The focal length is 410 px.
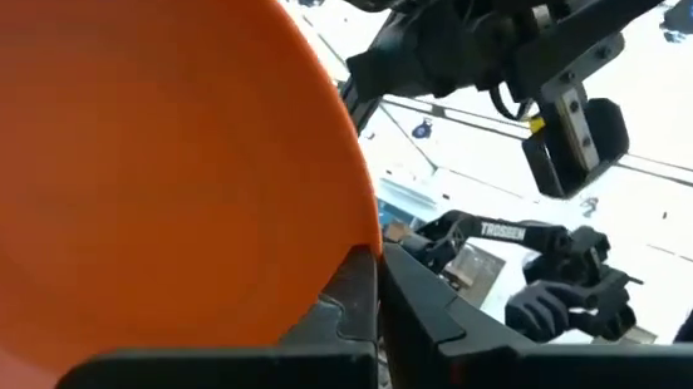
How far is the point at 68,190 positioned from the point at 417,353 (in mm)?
124

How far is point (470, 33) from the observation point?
194 millimetres

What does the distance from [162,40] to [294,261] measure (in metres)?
0.073

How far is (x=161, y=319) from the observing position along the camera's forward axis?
147 mm

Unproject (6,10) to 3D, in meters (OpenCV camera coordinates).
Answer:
(-0.091, -0.049, 0.107)

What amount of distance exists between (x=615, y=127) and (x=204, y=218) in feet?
0.718

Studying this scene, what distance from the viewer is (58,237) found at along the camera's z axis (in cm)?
13.8

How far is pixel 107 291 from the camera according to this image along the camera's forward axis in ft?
0.475

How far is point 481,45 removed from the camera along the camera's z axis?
7.70 inches

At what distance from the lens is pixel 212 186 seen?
128mm

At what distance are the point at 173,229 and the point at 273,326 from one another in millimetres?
47

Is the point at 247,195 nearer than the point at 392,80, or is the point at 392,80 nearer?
the point at 247,195

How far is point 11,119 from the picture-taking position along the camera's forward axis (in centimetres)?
12.1

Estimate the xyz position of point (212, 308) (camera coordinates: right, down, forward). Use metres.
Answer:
(-0.047, 0.040, 0.143)

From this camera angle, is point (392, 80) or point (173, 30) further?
point (392, 80)

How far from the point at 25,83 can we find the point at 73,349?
0.312 feet

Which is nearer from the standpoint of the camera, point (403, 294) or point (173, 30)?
point (403, 294)

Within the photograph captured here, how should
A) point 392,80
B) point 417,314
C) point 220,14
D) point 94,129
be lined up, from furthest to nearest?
point 392,80, point 94,129, point 220,14, point 417,314

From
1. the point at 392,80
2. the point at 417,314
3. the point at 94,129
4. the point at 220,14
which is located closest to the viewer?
the point at 417,314

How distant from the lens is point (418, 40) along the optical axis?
229 millimetres

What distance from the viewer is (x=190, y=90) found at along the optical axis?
0.372 ft

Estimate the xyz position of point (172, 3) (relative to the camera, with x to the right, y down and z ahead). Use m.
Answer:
(-0.043, -0.047, 0.099)

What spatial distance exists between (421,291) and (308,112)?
0.051 meters
